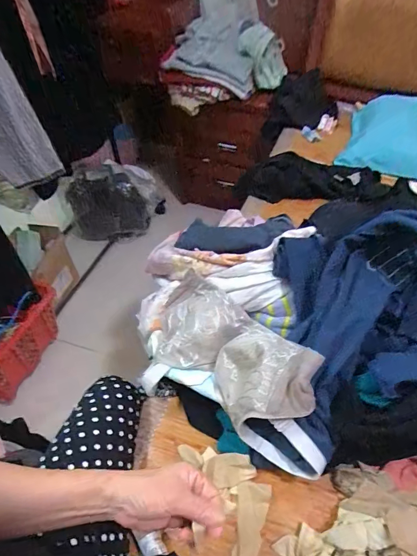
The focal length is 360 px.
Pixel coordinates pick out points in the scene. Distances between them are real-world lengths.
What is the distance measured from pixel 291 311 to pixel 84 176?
47.94 inches

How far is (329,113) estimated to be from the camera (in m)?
1.459

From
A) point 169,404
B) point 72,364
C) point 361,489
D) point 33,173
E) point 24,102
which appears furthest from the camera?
point 72,364

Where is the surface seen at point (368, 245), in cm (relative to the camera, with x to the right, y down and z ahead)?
(24.1, -4.0, 54.8)

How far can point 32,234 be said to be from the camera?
1397mm

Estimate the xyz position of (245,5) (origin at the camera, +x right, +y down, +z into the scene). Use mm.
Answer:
(153, -956, 1582)

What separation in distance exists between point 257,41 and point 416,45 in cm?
60.7

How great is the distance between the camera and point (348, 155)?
1.285m

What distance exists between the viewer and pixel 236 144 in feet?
5.505

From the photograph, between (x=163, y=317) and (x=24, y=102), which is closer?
(x=163, y=317)

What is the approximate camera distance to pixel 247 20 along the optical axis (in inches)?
64.62

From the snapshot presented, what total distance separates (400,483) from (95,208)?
148.0 centimetres

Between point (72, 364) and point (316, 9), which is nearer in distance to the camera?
point (72, 364)

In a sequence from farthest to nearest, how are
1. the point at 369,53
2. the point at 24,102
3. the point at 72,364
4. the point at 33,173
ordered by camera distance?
the point at 369,53, the point at 72,364, the point at 33,173, the point at 24,102

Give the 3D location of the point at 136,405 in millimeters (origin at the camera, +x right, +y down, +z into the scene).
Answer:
(-125, 232, 623)

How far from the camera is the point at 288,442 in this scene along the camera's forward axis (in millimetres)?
501

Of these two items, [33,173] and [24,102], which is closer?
[24,102]

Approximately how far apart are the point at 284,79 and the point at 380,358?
128.8cm

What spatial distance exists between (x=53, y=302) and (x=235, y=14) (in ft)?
4.066

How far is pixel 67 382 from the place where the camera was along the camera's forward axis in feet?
4.120

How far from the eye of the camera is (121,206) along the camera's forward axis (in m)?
1.636

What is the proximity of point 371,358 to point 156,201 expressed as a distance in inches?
50.48

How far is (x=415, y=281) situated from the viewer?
517 mm
